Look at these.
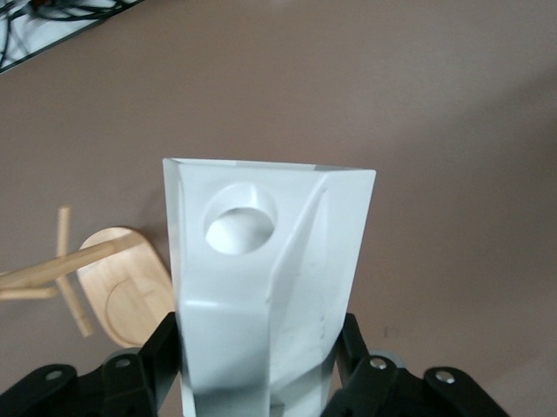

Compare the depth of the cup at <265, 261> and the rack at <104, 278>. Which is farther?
the rack
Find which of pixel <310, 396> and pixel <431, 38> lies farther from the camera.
pixel <431, 38>
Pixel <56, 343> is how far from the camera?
57.8 cm
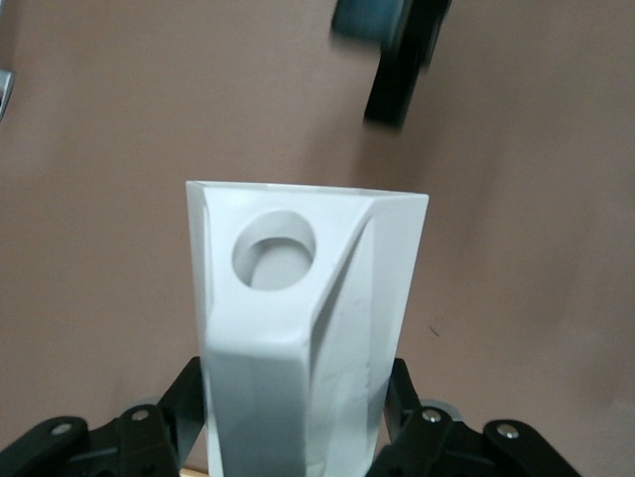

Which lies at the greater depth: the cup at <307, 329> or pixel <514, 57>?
pixel <514, 57>
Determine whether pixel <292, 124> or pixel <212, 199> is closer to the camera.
pixel <212, 199>
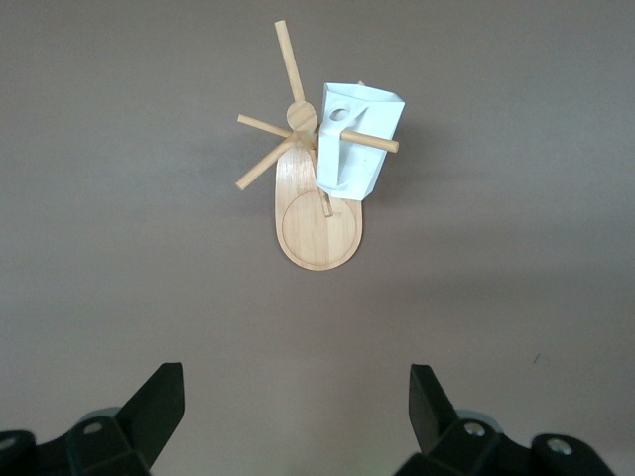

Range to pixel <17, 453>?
9.4 cm
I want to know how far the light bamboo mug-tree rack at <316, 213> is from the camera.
61.2 cm
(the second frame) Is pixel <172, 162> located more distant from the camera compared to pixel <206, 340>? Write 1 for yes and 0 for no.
1
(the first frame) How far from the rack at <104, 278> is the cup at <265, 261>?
54.3 cm
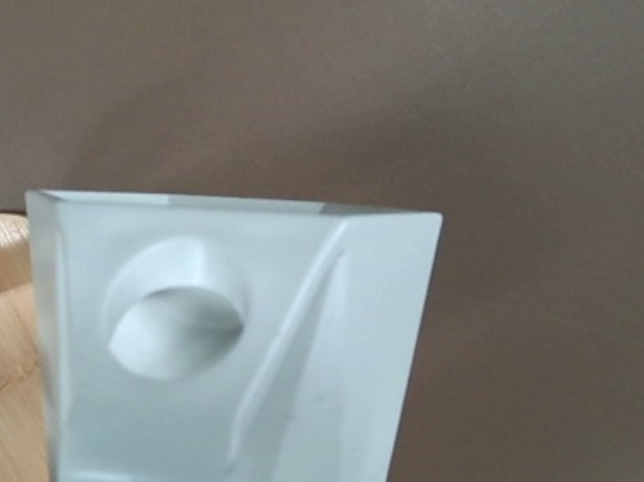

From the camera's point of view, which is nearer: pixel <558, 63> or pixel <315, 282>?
pixel <315, 282>
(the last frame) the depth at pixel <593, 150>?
41.2 cm
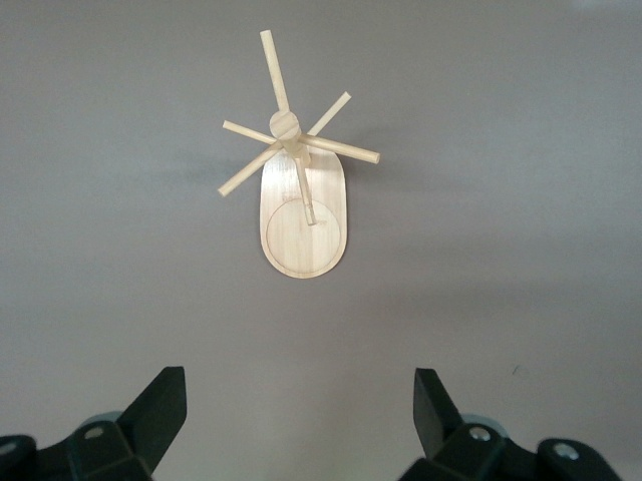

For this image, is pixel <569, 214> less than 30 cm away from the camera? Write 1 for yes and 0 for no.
0
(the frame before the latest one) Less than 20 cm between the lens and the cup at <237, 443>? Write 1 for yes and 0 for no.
1
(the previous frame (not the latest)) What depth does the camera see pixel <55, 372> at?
11.0 cm
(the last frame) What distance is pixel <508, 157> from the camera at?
61.6 cm
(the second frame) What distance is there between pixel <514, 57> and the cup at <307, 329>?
57.4 cm
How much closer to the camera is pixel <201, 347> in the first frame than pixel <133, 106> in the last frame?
49.9 cm
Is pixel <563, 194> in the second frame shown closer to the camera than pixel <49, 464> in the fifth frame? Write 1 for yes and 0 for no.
0
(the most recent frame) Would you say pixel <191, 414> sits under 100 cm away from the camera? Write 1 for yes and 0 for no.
1
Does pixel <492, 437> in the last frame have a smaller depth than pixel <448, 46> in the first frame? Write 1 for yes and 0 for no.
1
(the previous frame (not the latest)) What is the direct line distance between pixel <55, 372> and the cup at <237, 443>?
3.5 cm
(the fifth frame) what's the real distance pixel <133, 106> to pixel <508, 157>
59.8 cm
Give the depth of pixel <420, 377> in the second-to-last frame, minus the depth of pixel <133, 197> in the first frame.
-15.8 cm
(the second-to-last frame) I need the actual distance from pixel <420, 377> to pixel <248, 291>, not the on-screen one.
31.0 cm
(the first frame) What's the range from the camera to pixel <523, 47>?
56.8 cm
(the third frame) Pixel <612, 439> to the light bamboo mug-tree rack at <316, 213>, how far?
63.3 cm
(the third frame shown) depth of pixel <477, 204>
61.0 cm
